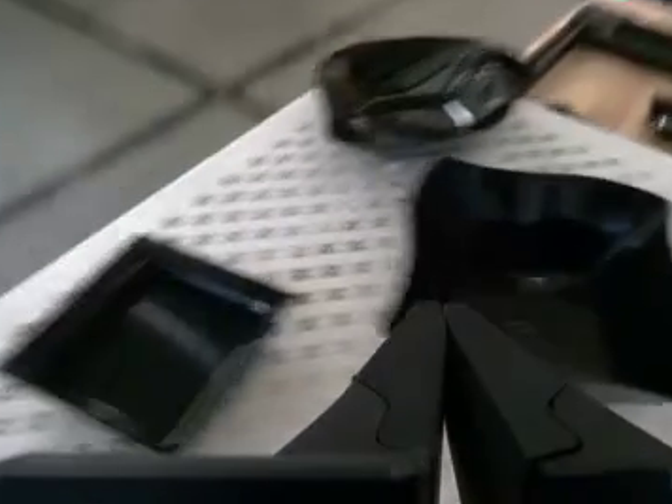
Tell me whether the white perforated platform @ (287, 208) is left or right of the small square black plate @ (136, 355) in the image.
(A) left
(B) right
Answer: B
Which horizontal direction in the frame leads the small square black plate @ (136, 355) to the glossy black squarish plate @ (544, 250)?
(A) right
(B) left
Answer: A
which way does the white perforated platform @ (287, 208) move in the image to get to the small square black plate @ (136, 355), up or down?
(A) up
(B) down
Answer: B
